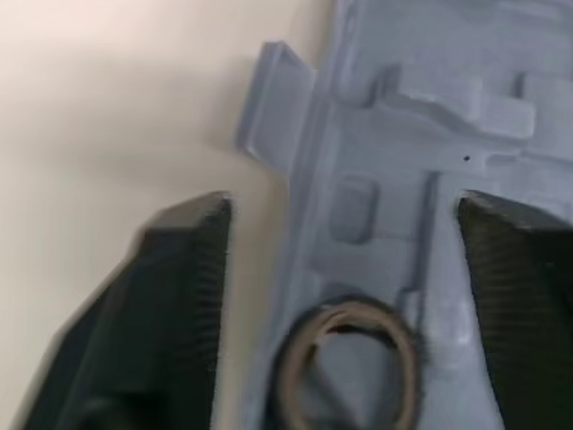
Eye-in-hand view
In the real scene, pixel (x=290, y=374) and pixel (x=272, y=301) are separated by 2.0 centimeters, point to point.
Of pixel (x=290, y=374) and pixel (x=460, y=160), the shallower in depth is pixel (x=290, y=374).
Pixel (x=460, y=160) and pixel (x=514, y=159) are 1.8 centimeters apart.
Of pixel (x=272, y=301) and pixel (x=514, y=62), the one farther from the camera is pixel (x=514, y=62).
